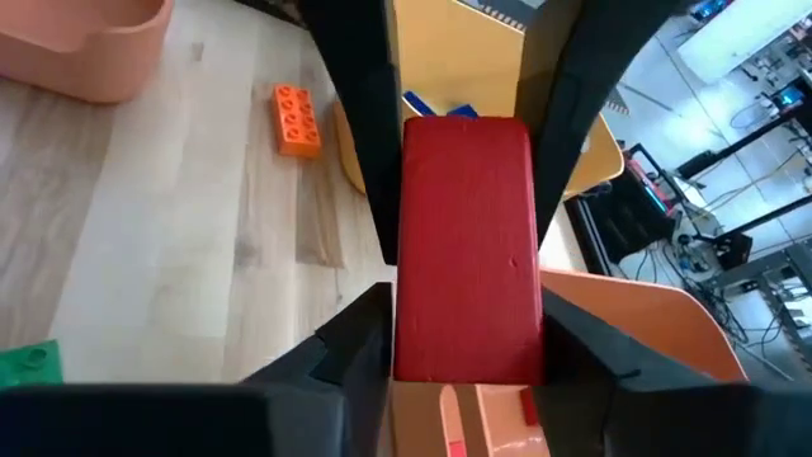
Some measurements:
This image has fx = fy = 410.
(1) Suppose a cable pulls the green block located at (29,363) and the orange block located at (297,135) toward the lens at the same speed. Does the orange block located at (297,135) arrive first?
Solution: no
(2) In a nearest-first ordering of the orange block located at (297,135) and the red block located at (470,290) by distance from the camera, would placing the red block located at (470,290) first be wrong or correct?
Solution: correct
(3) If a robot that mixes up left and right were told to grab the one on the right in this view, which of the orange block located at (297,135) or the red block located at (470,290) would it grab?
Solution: the orange block
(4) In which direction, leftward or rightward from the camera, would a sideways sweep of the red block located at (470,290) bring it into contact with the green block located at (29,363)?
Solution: leftward
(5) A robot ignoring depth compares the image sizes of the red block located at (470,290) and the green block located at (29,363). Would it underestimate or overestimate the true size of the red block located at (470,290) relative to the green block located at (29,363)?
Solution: overestimate
